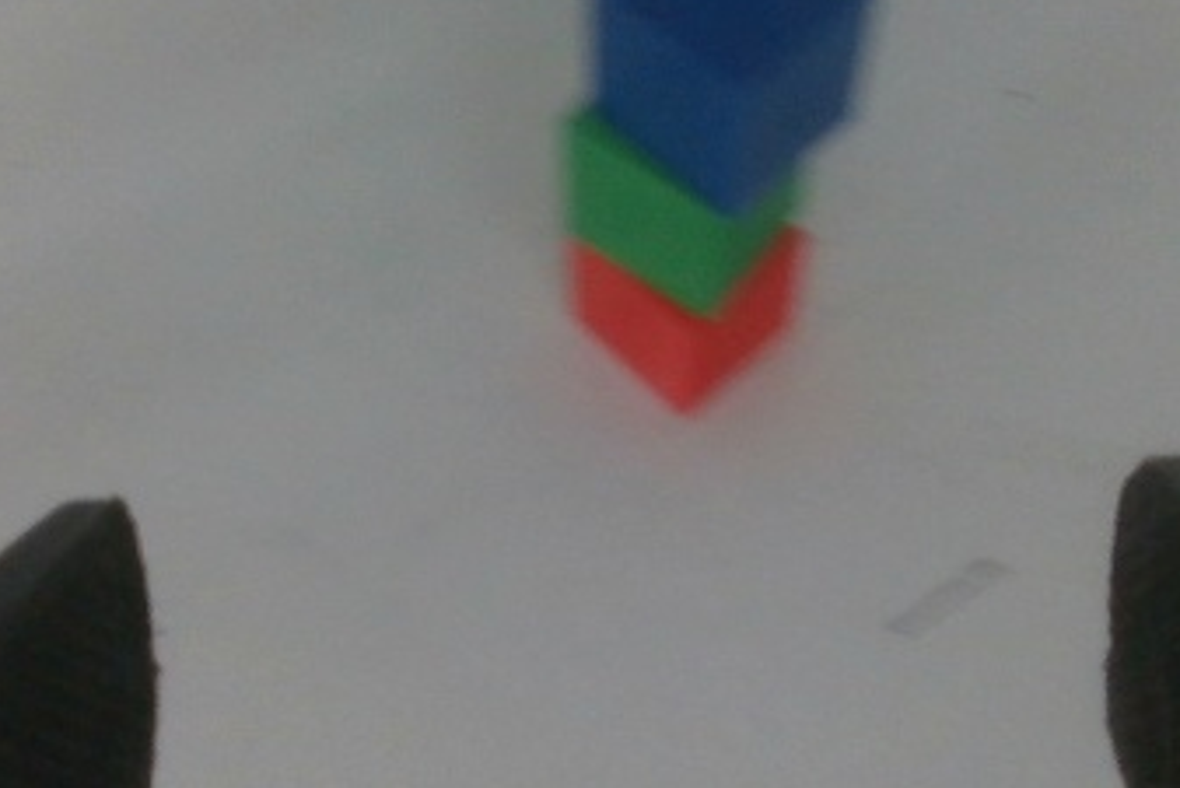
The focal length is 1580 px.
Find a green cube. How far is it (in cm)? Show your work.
Location: (646, 222)
Edges: (567, 186), (760, 248)
Span in pixels = √((760 - 567)² + (248 - 186)²) = 203 px
Actual span ≈ 5.9 cm
Distance from the camera = focal length × actual span / span in pixels = 1580 × 5.9 / 203 = 45.9 cm
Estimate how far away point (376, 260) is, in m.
0.528
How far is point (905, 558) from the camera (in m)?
0.458
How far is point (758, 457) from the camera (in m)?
0.480
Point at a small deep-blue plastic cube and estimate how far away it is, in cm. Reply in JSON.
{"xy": [730, 5], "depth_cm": 38.3}
